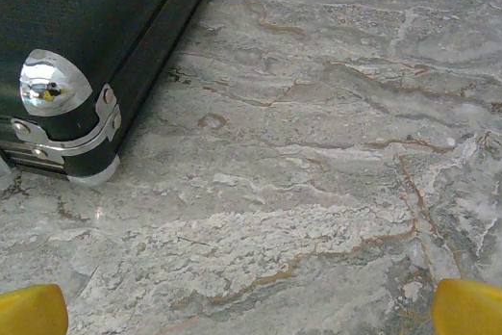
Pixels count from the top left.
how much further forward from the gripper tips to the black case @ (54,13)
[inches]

Only counting the approach direction, the black case @ (54,13) is forward of the fingertip plane by 2.9 inches.

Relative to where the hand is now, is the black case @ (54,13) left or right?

For alignment with the black case @ (54,13), the direction of travel is left.

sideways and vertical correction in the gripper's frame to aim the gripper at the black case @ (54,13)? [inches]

To center the black case @ (54,13) on the tool axis, the gripper moves 2.8 inches to the left and 2.4 inches up.

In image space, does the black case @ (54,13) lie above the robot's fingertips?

Yes.

